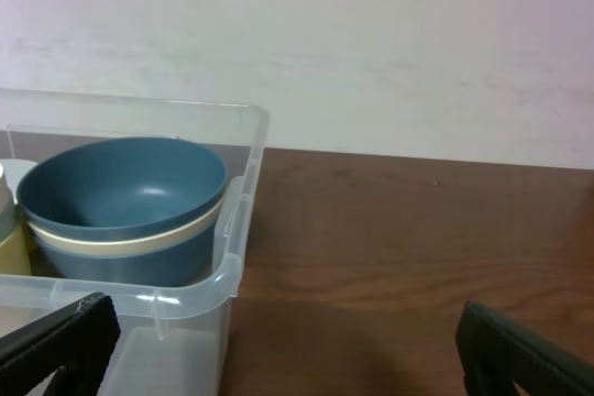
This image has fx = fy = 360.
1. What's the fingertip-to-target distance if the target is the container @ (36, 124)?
Around 37.9 cm.
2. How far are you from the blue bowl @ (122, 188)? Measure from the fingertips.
Around 33.2 cm.
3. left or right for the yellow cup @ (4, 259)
Left.
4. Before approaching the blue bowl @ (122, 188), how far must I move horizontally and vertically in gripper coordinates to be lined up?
Left 17.1 cm / down 7.8 cm.
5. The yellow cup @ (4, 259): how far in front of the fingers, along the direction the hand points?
Around 13.5 cm.
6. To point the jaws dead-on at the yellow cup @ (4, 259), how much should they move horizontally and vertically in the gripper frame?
Left 19.6 cm / down 7.2 cm.
